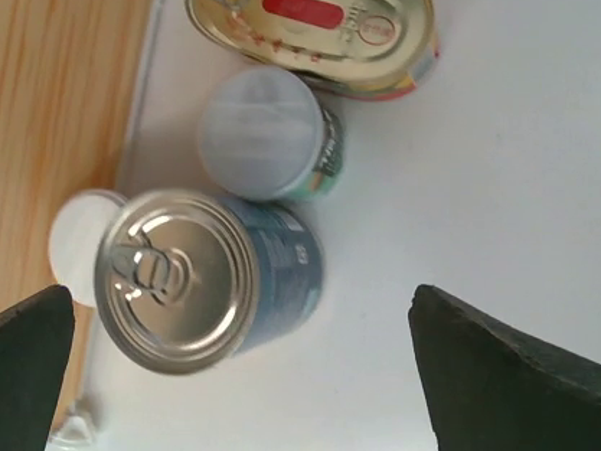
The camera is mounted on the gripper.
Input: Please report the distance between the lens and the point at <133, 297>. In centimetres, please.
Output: 26.1
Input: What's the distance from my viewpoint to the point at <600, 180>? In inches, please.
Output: 11.9
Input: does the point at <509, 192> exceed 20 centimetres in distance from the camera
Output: yes
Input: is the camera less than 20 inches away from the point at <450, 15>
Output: yes
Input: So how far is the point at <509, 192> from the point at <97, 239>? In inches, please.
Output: 9.0
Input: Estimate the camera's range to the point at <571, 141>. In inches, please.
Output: 12.1
